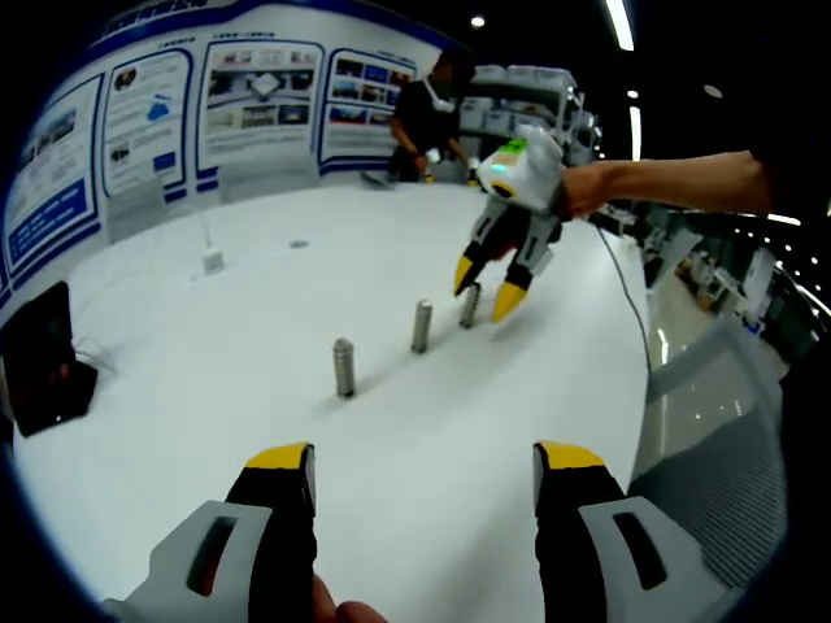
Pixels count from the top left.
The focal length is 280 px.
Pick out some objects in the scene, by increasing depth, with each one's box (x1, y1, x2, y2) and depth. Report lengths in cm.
- metal spring: [334, 337, 354, 397]; 19.0 cm
- metal spring: [412, 300, 432, 353]; 25.3 cm
- metal spring: [460, 283, 482, 328]; 30.0 cm
- white power adapter: [203, 247, 225, 276]; 33.8 cm
- gray mesh chair: [218, 154, 321, 204]; 81.6 cm
- blue white poster: [319, 49, 416, 164]; 173.8 cm

